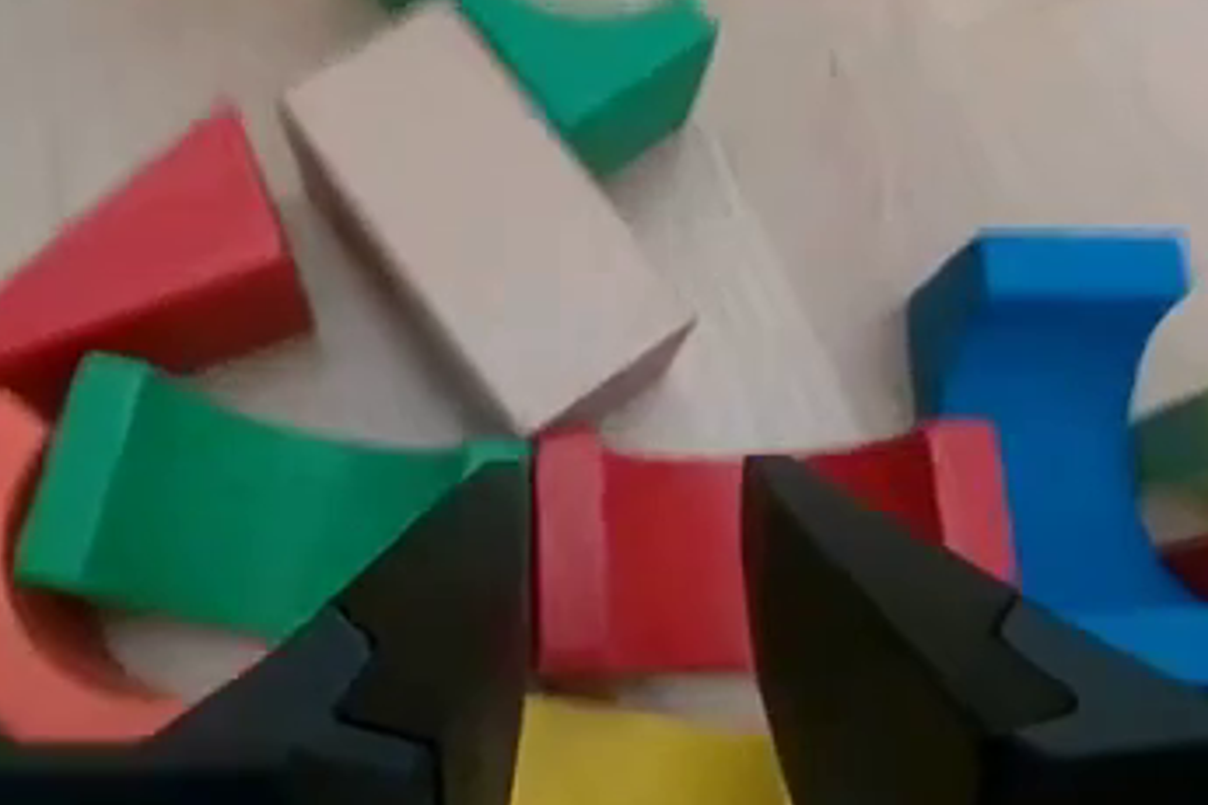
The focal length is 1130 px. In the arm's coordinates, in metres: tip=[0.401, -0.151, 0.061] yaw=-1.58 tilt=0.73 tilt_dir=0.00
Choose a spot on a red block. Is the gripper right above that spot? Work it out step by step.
Red block: at (635, 547)
Going straight down, the gripper lands at: (609, 556)
Offset right in the picture ≈ 0.004 m
Offset up in the picture ≈ 0.003 m
Picture right, in the arm's axes = (cos(yaw), sin(yaw)) = (cos(-1.58), sin(-1.58)) = (-0.009, -1.000)
Picture up, in the arm's axes = (-sin(yaw), cos(yaw)) = (1.000, -0.009)
Move = offset right × picture right + offset up × picture up = 0.004 × (-0.009, -1.000) + 0.003 × (1.000, -0.009) = (0.003, -0.004) m
New position = tip + move = (0.401, -0.151) + (0.003, -0.004) = (0.404, -0.155) m
Length of the move = √(0.003² + (-0.004)²) = 0.005 m
Lined up (within 0.02 m)? 0.005 < 0.02, so yes
